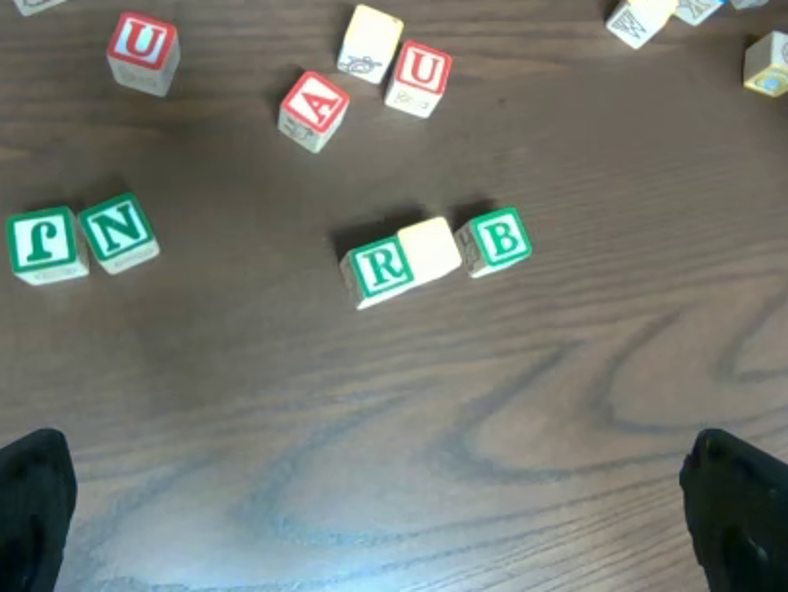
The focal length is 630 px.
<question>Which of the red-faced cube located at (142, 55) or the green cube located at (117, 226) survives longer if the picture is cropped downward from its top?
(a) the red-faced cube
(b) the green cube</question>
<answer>(b) the green cube</answer>
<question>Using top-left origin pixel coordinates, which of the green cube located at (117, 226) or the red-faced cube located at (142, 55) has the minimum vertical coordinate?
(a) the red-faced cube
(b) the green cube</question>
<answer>(a) the red-faced cube</answer>
